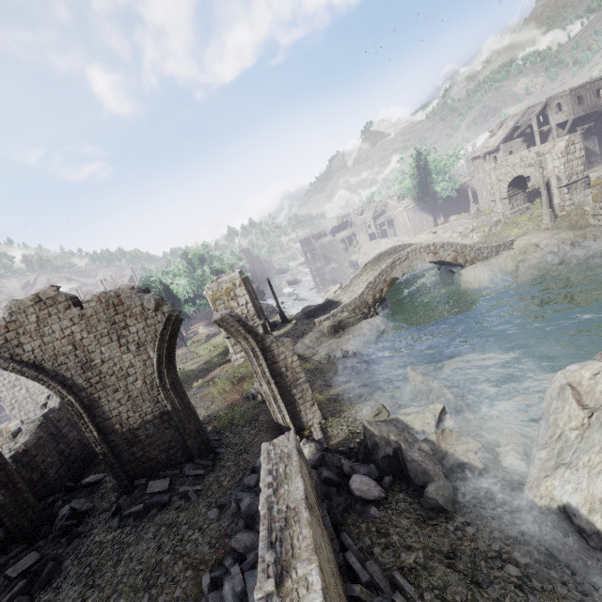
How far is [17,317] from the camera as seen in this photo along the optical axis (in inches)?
360

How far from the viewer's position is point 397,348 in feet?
65.7

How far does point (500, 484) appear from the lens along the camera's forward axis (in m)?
8.16

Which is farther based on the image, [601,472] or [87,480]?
[87,480]

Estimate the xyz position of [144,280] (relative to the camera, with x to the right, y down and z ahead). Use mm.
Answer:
(-15796, -2040, 30359)

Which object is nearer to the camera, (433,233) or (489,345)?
(489,345)

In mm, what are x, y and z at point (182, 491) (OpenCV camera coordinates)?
(-3787, 6111, 9656)

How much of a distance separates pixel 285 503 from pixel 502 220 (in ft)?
122

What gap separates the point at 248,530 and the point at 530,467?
26.8ft

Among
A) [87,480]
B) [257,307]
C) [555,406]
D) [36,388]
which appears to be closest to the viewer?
[555,406]

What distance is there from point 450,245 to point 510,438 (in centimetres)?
1948

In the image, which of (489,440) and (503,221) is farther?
(503,221)

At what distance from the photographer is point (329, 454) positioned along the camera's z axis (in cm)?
984

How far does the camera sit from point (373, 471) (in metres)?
8.77

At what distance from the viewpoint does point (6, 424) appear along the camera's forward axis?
60.1 ft

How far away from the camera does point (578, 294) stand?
17.9 meters

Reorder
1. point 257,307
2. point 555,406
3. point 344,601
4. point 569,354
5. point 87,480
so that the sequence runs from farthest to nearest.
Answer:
point 257,307 → point 569,354 → point 87,480 → point 555,406 → point 344,601

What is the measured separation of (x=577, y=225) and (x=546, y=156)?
273 inches

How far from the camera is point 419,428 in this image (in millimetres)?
10656

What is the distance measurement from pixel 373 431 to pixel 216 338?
2505 cm

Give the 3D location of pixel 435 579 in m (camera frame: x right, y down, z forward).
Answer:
(2.60, 5.42, 5.85)

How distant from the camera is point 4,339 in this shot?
9141 millimetres

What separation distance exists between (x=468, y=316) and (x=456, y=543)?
17373mm
